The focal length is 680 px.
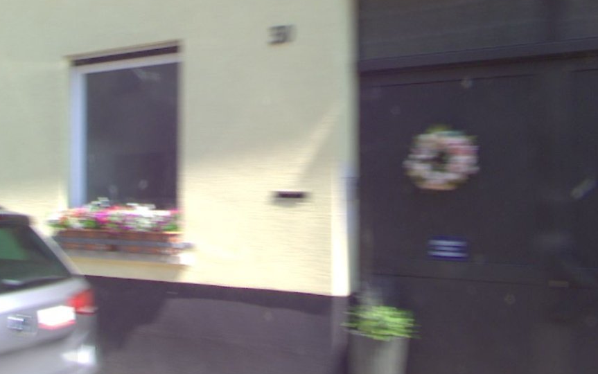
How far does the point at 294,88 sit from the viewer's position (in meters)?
4.68

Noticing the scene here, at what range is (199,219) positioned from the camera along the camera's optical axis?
16.4 ft

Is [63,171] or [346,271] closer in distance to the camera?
[346,271]

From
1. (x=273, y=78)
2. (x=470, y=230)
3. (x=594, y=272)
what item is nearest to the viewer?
(x=594, y=272)

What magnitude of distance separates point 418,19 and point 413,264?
2.05 meters

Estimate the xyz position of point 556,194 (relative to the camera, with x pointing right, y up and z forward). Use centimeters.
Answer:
(150, -5, 425)

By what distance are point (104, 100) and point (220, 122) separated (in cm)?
192

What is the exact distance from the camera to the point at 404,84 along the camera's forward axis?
4590 millimetres

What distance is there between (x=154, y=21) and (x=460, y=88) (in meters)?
2.32

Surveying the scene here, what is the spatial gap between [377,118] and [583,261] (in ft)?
4.90

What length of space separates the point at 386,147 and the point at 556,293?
1.33 meters

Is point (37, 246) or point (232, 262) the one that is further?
point (232, 262)

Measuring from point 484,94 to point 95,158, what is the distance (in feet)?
11.3

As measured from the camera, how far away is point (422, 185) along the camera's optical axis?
446 cm

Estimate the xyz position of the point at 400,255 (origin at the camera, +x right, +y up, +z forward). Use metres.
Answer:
(0.66, -0.44, 4.66)

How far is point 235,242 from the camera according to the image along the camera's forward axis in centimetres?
485

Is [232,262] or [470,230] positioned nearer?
[470,230]

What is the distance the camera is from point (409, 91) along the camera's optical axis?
15.1ft

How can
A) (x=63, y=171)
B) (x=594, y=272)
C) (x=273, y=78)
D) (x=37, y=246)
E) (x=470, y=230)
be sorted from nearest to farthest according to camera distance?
(x=37, y=246), (x=594, y=272), (x=470, y=230), (x=273, y=78), (x=63, y=171)

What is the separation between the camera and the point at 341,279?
177 inches

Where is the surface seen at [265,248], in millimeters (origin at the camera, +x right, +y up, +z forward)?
(-239, -416, 4784)

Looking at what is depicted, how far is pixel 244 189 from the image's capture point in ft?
15.9

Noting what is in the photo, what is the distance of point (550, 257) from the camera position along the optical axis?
4285 millimetres
